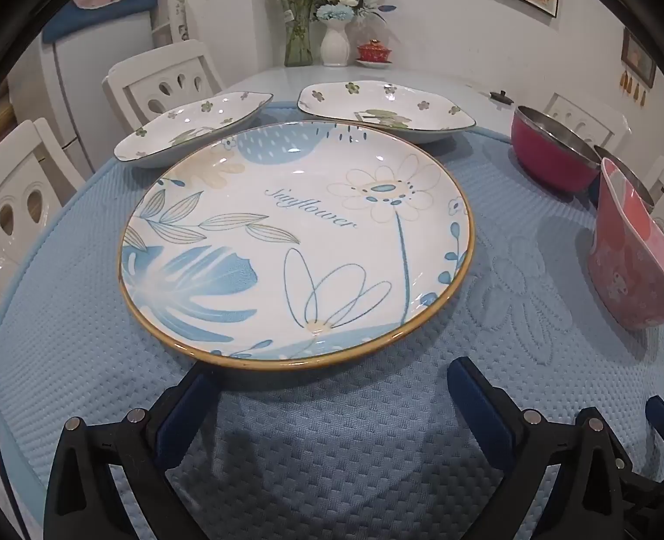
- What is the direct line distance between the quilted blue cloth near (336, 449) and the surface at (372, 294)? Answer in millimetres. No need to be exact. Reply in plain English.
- Estimated: 67mm.
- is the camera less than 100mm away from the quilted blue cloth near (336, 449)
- yes
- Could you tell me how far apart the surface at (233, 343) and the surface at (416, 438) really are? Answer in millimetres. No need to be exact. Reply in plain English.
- Straight line: 77mm.
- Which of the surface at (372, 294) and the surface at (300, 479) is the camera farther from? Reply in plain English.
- The farther one is the surface at (372, 294).
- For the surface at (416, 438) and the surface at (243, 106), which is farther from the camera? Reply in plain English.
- It's the surface at (243, 106).
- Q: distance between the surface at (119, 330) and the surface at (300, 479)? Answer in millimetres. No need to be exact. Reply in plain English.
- Close to 111mm.
